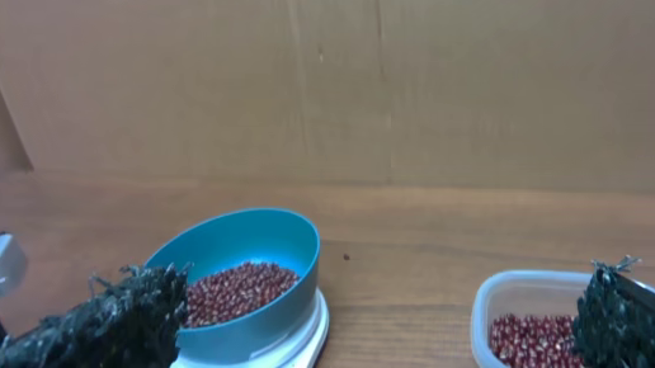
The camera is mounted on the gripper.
Relative to the gripper, the blue bowl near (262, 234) is on the left.
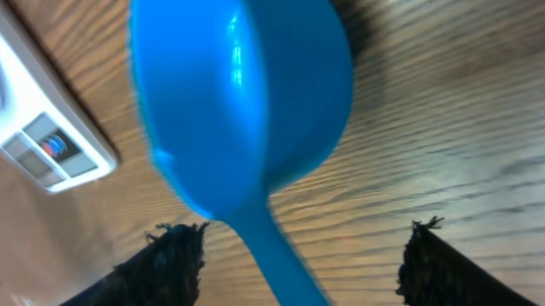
Relative to the gripper, the scale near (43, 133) is on the left.
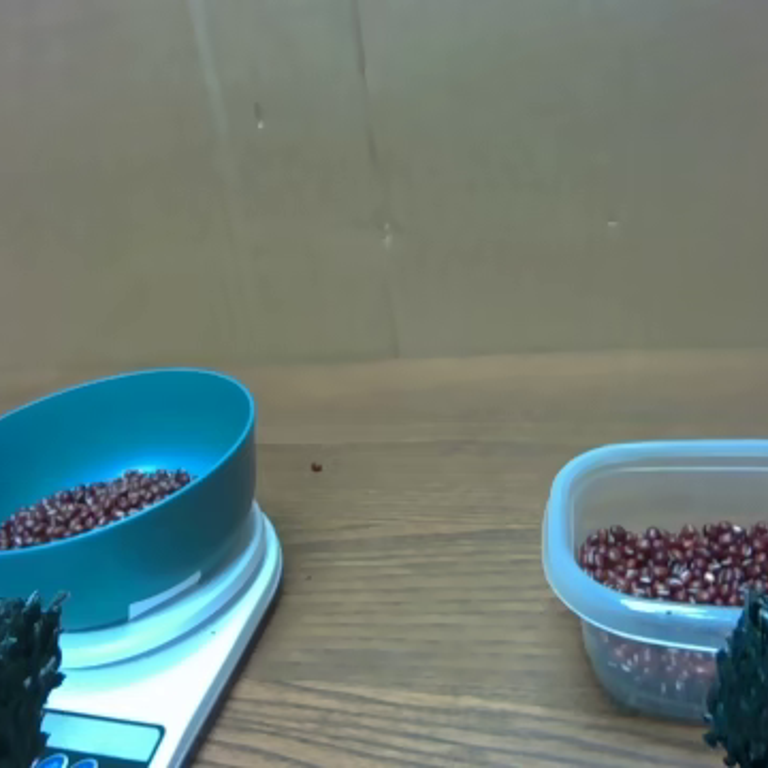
Relative to the gripper, the blue bowl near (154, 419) is on the left.
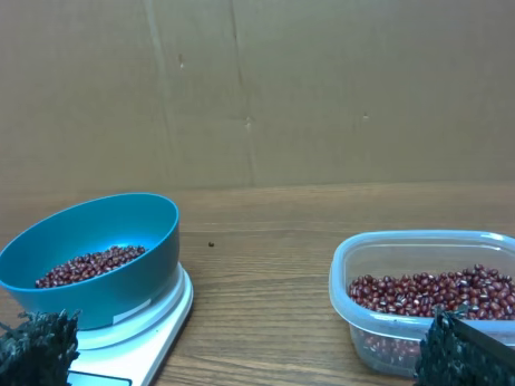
Relative to the gripper, the scale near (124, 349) is on the left.
